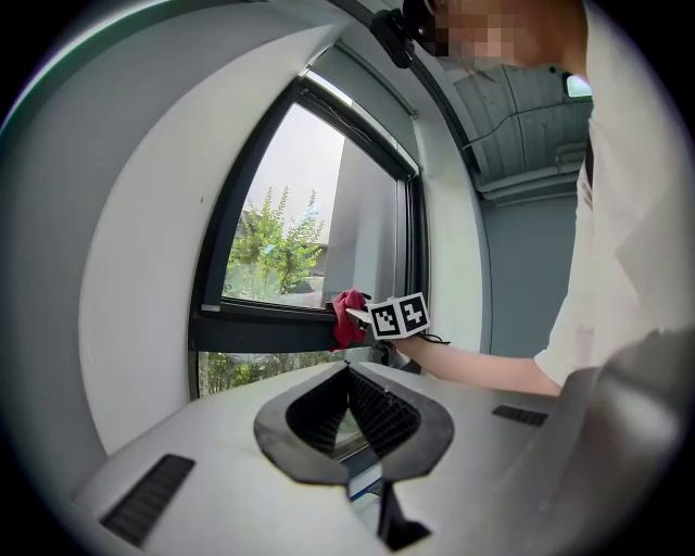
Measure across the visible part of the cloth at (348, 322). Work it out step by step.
Real size ~ 14.6 cm
Endpoints: (348, 290), (348, 345)
Size in pixels = 345 - 290 = 55 px
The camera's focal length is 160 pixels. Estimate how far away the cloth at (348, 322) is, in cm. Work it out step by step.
Distance from the camera = focal length * real size / size in pixels = 160 * 14.6 / 55 = 42.5 cm
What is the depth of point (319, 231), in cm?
52.2
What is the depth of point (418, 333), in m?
0.265
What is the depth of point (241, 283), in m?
0.353
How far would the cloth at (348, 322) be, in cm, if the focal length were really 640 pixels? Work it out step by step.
Distance from the camera = focal length * real size / size in pixels = 640 * 14.6 / 55 = 169.9 cm
